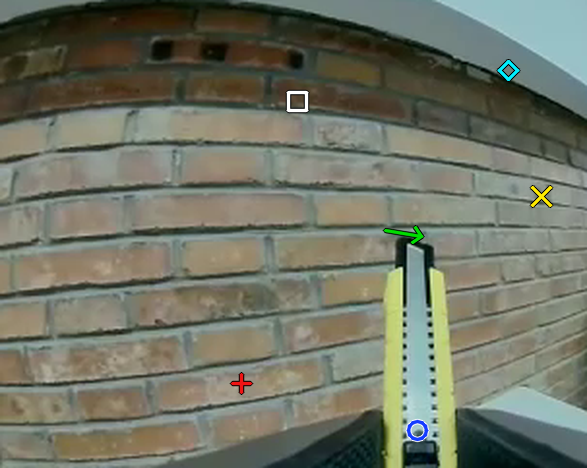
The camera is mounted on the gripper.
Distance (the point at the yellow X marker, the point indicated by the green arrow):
0.345 metres
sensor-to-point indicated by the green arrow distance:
0.434 metres
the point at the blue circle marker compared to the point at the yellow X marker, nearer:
the point at the blue circle marker
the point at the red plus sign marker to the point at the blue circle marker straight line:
0.347 metres
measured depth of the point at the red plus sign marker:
0.380 metres
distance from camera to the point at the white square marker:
0.425 metres
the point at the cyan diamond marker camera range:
0.419 metres
